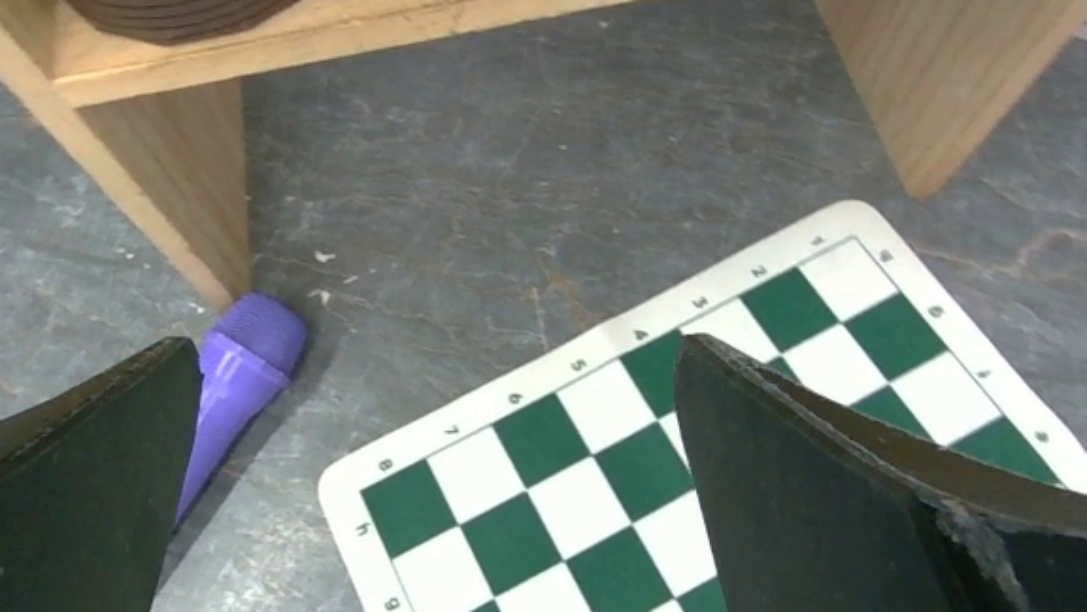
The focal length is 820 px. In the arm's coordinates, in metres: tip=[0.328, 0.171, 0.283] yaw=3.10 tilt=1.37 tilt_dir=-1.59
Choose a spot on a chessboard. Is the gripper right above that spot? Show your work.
Chessboard: at (516, 520)
Spot straight below the gripper: (495, 559)
Offset right in the image ~ 0.011 m
Offset up in the image ~ 0.018 m
Image right, in the arm's axes = (cos(yaw), sin(yaw)) = (cos(3.10), sin(3.10)) = (-0.999, 0.042)
Image up, in the arm's axes = (-sin(yaw), cos(yaw)) = (-0.042, -0.999)
Move = offset right * image right + offset up * image up = 0.011 * (-0.999, 0.042) + 0.018 * (-0.042, -0.999) = (-0.012, -0.018) m
Target = tip + move = (0.328, 0.171) + (-0.012, -0.018) = (0.316, 0.153) m
Distance to move = sqrt((-0.012)**2 + (-0.018)**2) = 0.022 m
Lined up (within 0.02 m)? 0.022 >= 0.02, so no
